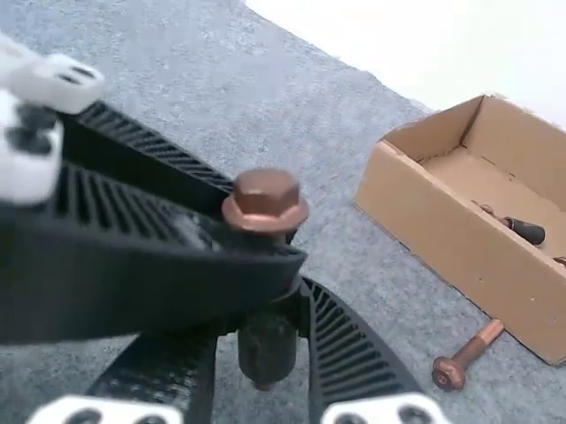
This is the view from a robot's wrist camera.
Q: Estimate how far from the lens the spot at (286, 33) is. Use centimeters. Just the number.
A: 58.9
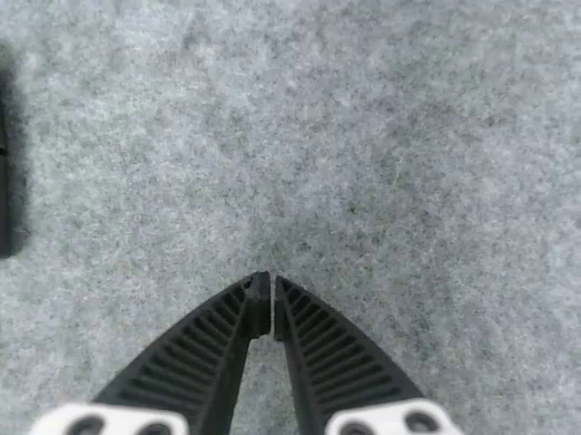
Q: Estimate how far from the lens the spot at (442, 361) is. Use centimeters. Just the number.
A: 13.5
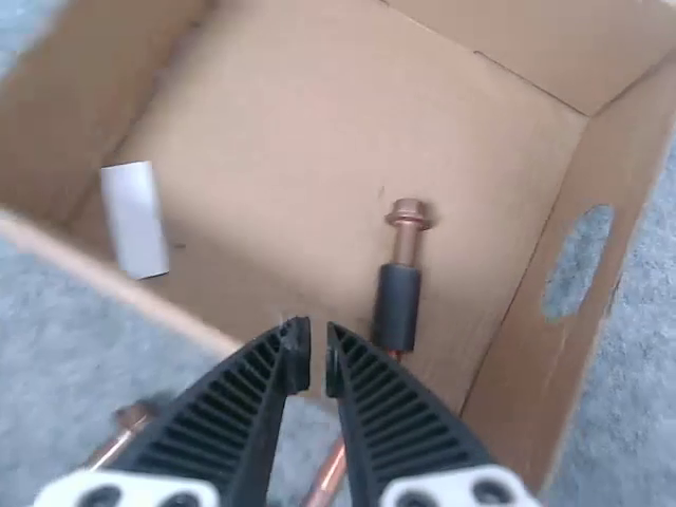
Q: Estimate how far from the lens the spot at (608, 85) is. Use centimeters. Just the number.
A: 21.6
